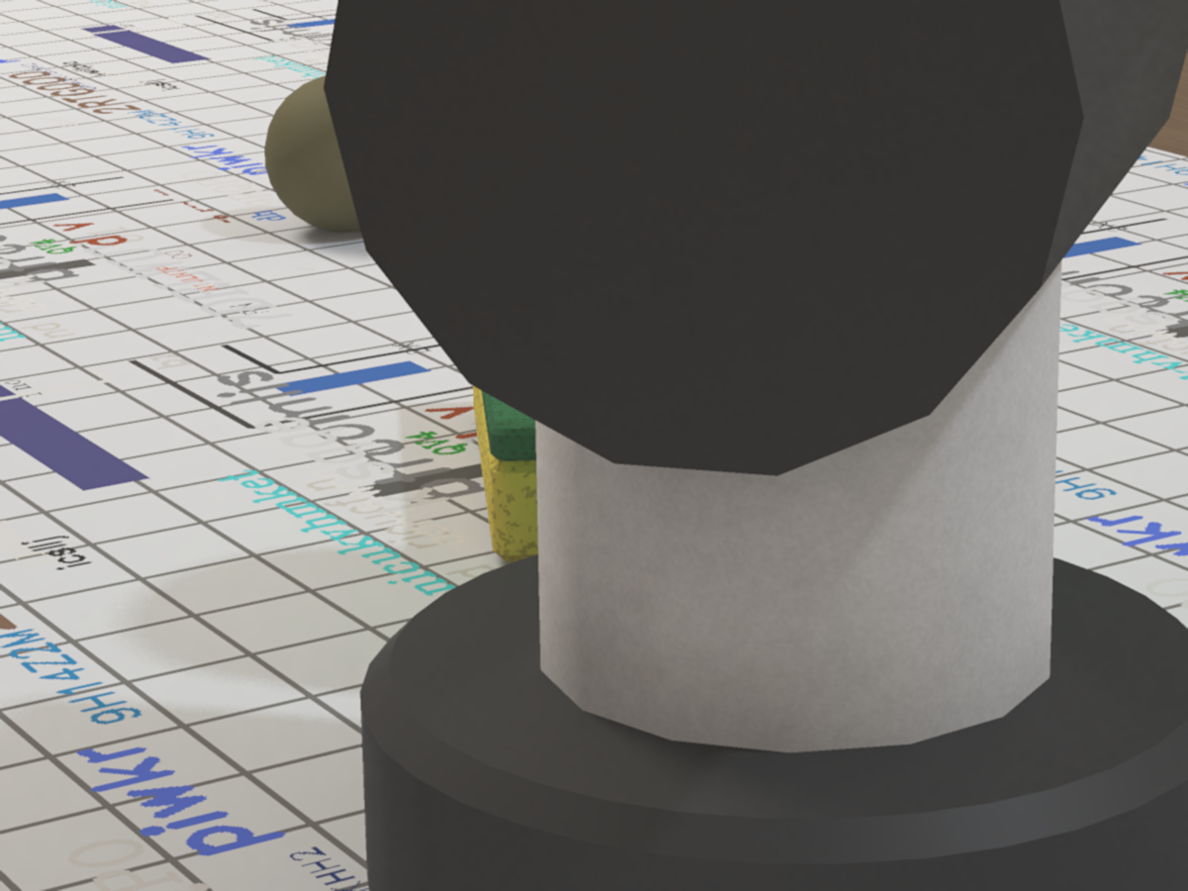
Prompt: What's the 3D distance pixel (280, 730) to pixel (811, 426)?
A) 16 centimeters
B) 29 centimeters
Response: A

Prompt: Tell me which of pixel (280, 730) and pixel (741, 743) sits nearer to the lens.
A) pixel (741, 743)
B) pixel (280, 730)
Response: A

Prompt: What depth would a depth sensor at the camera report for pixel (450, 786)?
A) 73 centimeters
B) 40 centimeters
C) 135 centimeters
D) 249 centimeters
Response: B

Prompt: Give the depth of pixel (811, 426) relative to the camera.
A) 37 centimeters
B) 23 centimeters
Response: A

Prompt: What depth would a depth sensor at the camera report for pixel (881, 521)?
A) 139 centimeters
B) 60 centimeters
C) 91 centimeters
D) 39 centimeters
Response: D

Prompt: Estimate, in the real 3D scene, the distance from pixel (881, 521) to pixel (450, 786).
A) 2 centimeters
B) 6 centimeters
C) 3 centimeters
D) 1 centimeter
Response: B

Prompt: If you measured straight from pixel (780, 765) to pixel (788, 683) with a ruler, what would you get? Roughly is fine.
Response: 1 centimeter

